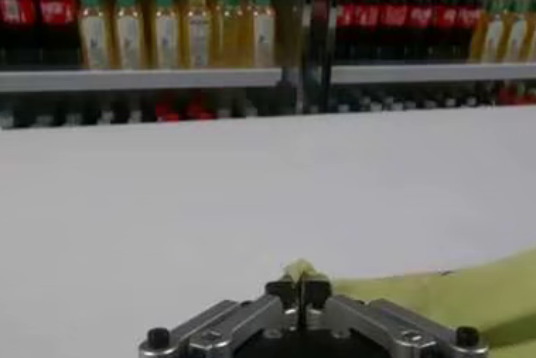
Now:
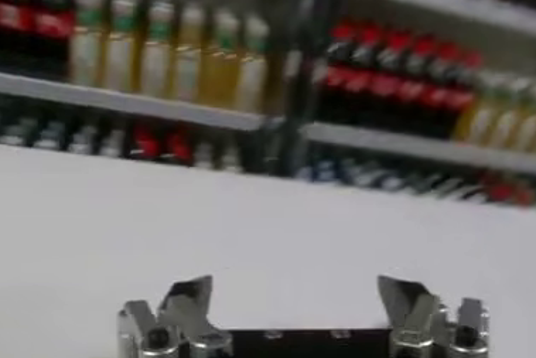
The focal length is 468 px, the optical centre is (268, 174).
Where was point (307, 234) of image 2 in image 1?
[392, 159]
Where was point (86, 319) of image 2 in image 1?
[238, 264]
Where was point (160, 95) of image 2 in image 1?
[177, 66]
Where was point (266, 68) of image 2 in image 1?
[275, 19]
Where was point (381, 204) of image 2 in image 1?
[443, 122]
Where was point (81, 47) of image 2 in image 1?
[90, 30]
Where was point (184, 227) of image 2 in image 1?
[279, 171]
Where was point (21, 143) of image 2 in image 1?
hidden
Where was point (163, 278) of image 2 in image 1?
[285, 218]
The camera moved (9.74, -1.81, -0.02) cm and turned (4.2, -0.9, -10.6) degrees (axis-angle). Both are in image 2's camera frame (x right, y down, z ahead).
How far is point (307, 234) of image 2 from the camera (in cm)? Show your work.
Match in image 1: (392, 159)
Lens distortion: small
Corrected for the turn = (392, 159) rotated by (-4.2, 0.9, 10.6) degrees = (398, 217)
Disparity in x = 398 − 307 = 91 px
Pixels from centre = 398 − 268 = 130 px
Depth = (focal length × move right − pixels from centre × move ahead) ÷ disparity = (468 × 9.74 − 130 × (-0.02)) ÷ 91 = (4558.32 − (-2.6)) ÷ 91 = 4560.92 ÷ 91 = 50.1 cm
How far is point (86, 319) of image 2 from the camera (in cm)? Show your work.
Match in image 1: (238, 264)
Lens distortion: small
Corrected for the turn = (238, 264) rotated by (-4.2, 0.9, 10.6) degrees = (225, 293)
Disparity in x = 225 − 86 = 139 px
Pixels from centre = 225 − 268 = -43 px
Depth = (focal length × move right − pixels from centre × move ahead) ÷ disparity = (468 × 9.74 − (-43) × (-0.02)) ÷ 139 = (4558.32 − 0.86) ÷ 139 = 4557.46 ÷ 139 = 32.8 cm
